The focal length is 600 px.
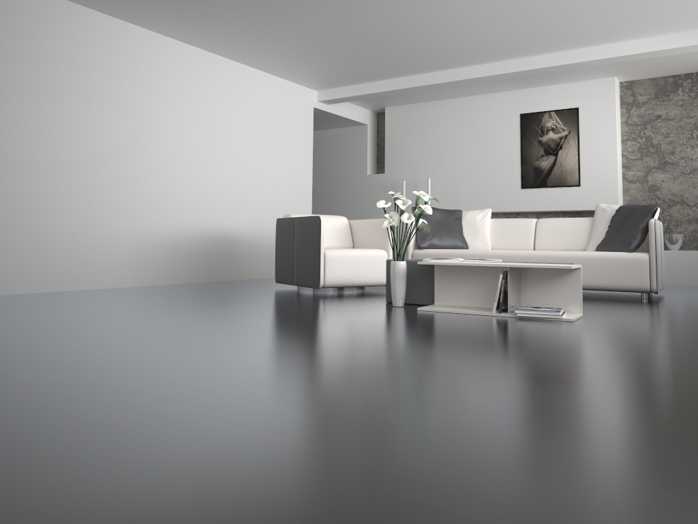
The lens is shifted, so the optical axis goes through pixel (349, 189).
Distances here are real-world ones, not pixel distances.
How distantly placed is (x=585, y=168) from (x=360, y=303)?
4.39 m

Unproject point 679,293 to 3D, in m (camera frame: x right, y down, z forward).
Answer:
(3.06, 0.96, 5.55)

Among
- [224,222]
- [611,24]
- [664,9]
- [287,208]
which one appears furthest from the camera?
[287,208]

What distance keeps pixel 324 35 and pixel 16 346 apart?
435cm

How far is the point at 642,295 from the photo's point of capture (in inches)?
196

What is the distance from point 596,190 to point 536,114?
125 cm

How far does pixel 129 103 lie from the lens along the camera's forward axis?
5.69 meters

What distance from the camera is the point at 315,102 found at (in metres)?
8.18

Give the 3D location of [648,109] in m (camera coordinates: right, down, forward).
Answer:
(3.69, -0.99, 7.39)

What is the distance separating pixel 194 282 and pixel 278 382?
464cm

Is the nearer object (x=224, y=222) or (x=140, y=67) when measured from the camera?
(x=140, y=67)

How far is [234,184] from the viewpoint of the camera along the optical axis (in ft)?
22.4

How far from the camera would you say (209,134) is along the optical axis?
6.53m

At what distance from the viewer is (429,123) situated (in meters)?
8.72

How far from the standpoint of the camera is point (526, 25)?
568 cm

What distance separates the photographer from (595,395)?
1.74m

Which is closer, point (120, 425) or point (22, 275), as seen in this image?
point (120, 425)

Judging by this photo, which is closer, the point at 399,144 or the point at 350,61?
the point at 350,61

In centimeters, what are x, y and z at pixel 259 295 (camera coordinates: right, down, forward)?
(-73, 86, 486)

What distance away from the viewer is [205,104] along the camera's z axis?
6.50m

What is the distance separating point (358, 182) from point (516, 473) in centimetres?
821

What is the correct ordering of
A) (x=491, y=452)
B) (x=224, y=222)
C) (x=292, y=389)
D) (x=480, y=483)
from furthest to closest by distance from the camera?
(x=224, y=222) → (x=292, y=389) → (x=491, y=452) → (x=480, y=483)

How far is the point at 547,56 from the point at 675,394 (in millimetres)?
5316
